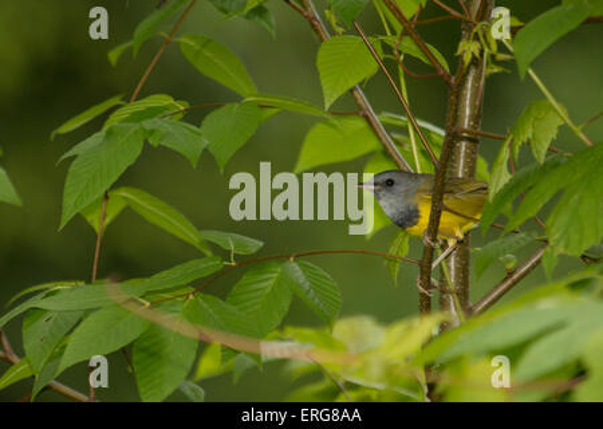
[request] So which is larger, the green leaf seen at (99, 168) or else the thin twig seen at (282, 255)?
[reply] the thin twig
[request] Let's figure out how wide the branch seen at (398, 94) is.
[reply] approx. 0.004 metres
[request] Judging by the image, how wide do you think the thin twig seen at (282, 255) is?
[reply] approx. 0.003 metres
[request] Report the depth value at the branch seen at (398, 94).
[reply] approx. 0.907 metres
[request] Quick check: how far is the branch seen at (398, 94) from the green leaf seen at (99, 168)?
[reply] approx. 0.224 metres
